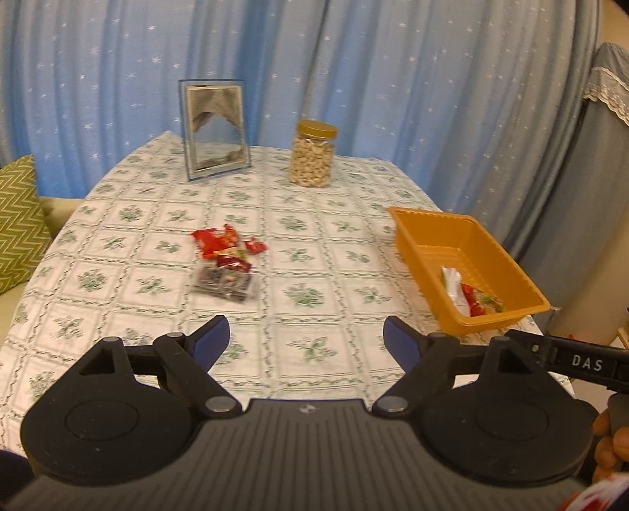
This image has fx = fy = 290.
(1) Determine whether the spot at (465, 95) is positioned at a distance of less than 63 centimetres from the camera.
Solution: No.
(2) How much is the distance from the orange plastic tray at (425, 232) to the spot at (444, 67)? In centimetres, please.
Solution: 74.8 centimetres.
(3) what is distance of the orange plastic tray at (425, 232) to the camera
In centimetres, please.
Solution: 52.9 centimetres.
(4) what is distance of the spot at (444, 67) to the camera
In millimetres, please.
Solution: 834 millimetres.
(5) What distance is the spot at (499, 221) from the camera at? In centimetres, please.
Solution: 122.7 centimetres.
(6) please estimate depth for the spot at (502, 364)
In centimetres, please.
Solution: 7.6 centimetres.
